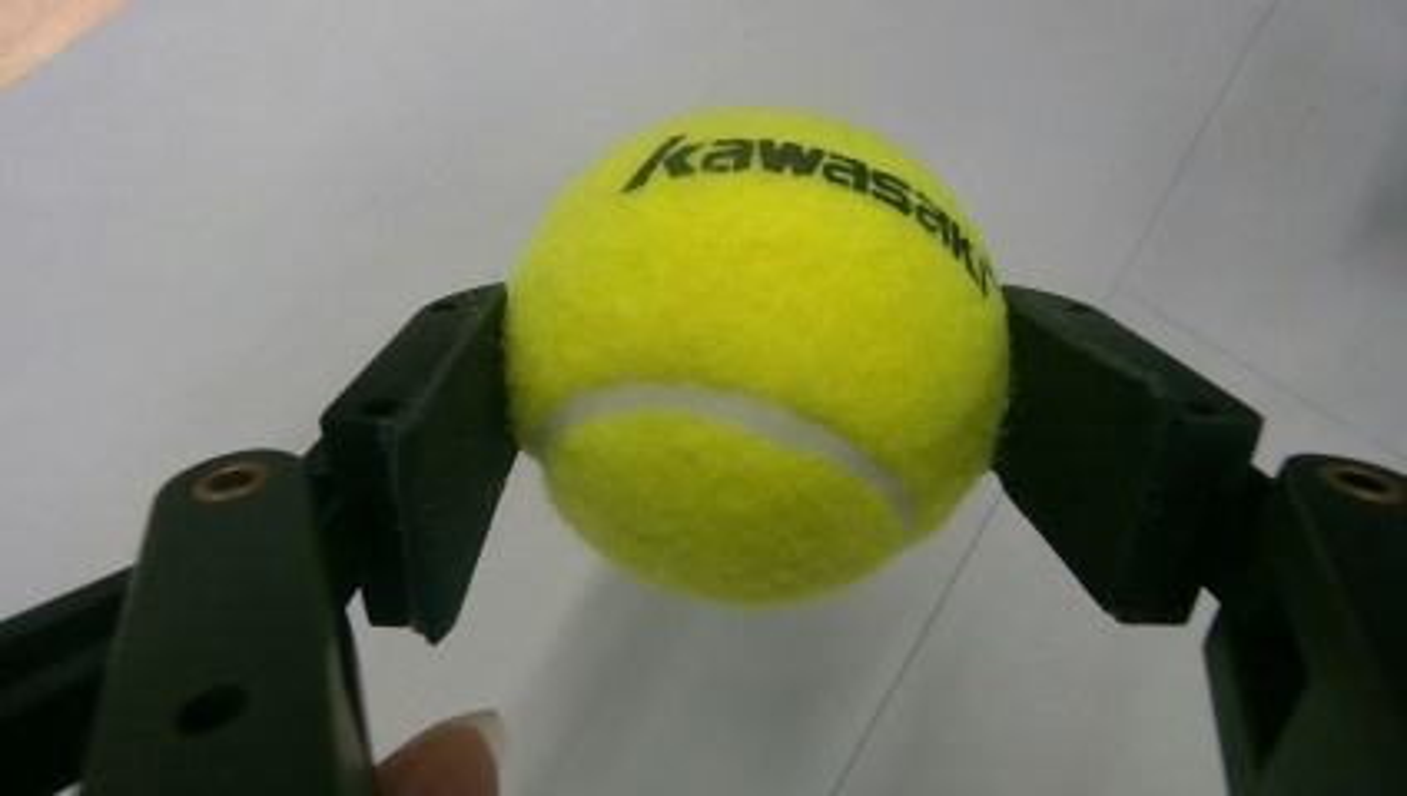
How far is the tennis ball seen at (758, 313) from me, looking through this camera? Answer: 3.2 inches
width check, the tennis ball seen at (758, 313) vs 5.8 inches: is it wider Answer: nope
